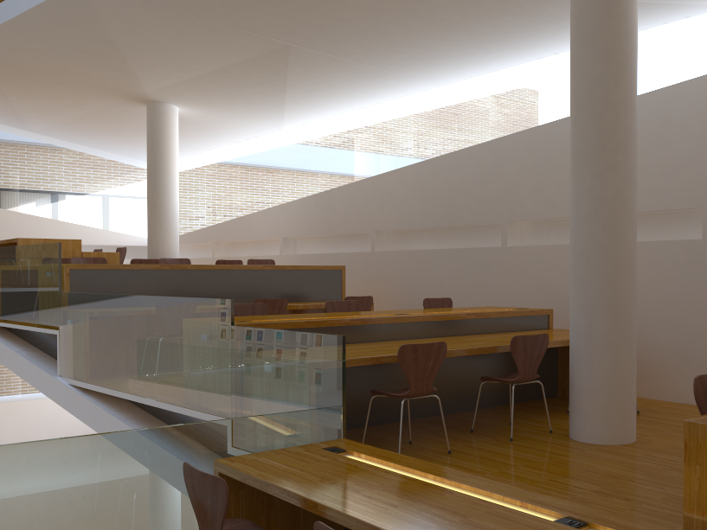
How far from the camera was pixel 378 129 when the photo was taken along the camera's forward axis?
32.4ft

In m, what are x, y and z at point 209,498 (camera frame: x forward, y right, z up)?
(2.99, -0.56, -0.91)

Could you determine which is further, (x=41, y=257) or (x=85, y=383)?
(x=41, y=257)

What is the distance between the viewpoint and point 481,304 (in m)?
8.24

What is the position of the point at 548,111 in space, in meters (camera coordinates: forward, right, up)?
(7.71, 1.96, 1.54)

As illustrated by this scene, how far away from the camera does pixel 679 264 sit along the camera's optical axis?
6434 millimetres

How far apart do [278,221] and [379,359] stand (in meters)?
7.16

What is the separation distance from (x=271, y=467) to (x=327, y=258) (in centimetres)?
717

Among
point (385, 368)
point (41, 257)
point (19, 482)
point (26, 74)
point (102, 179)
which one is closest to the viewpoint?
point (19, 482)

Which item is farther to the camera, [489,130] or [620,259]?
[489,130]

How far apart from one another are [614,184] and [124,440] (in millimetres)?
3317

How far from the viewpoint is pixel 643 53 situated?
22.5 ft

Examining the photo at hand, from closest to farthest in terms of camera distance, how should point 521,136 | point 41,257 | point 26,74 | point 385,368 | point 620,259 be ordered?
point 620,259 → point 385,368 → point 41,257 → point 521,136 → point 26,74

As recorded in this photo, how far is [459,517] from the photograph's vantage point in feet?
8.88

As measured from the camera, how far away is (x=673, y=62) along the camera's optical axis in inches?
261

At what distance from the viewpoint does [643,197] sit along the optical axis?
6.71 m

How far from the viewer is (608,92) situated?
488 cm

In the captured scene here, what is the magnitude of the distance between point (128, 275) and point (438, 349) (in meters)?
3.90

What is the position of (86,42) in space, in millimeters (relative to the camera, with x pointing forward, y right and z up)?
(8266, -2824, 2355)

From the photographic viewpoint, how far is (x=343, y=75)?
8.60m

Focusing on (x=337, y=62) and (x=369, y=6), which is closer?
(x=369, y=6)

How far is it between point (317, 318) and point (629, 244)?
2.21 m

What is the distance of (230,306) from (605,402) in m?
2.47
